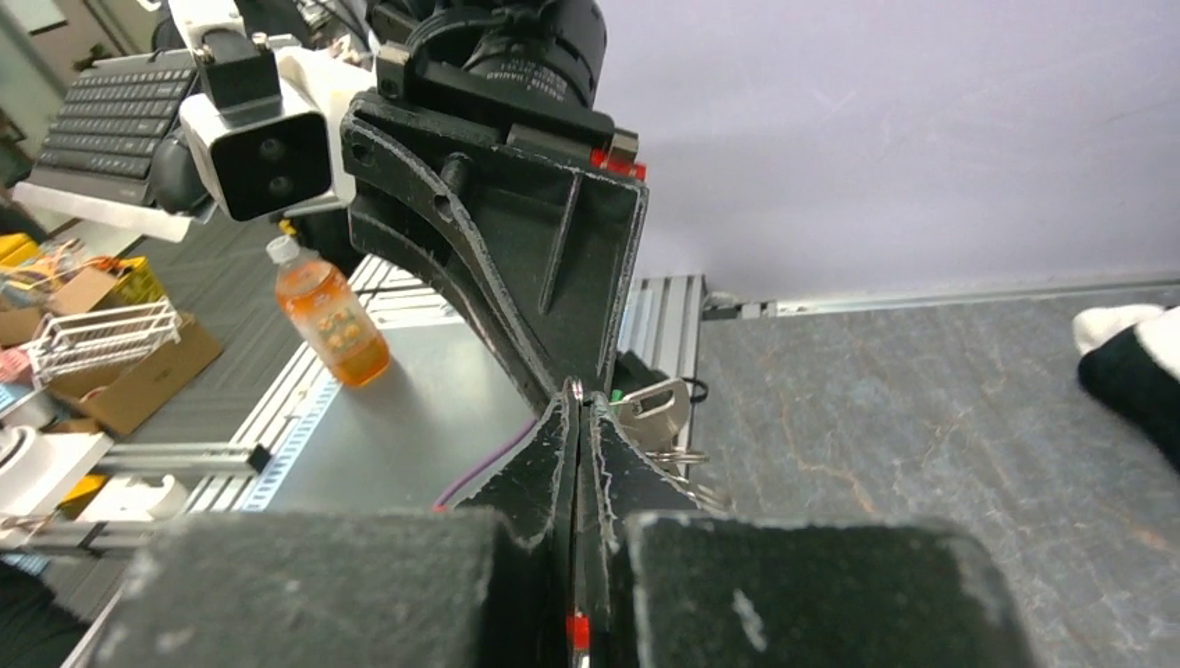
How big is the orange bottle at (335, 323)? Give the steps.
Physical size ≈ 20.4 cm
Edges: (274, 241), (376, 377)
Size in pixels = √((376 − 274)² + (377 − 241)²) = 170 px
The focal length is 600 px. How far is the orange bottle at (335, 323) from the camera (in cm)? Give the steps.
Depth = focal length × physical size ÷ size in pixels = 600 × 20.4 ÷ 170 = 72.0 cm
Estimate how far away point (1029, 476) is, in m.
0.48
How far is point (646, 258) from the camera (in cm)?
78.1
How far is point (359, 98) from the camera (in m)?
0.19
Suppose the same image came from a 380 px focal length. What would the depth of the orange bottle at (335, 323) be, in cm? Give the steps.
Depth = focal length × physical size ÷ size in pixels = 380 × 20.4 ÷ 170 = 45.6 cm
